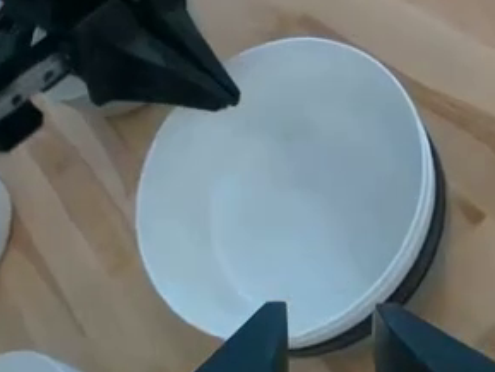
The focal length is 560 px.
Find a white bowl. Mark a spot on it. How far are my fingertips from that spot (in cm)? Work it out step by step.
Where the fingertips would meet: at (345, 325), depth ≈ 10.9 cm
White bowl: at (286, 191), depth ≈ 32.6 cm
Forward = object depth - fingertip depth = 32.6 - 10.9 = 21.7 cm
Right of the fingertips ≈ -1.3 cm
Down from the fingertips ≈ -4.1 cm
Straight-line distance = √(forward² + right² + down²) = √(21.7² + (-1.3)² + (-4.1)²) = 22.1 cm
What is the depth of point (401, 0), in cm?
40.5
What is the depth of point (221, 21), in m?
0.492
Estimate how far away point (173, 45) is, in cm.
28.7
